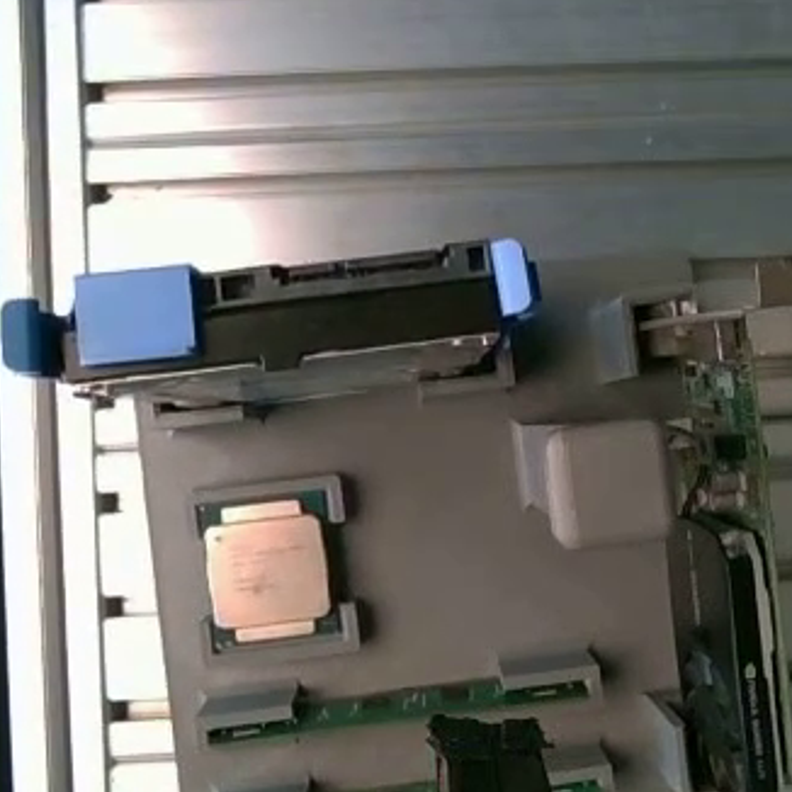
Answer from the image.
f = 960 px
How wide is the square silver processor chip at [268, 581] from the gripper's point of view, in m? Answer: 0.042 meters
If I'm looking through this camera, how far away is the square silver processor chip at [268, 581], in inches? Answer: 13.6 inches
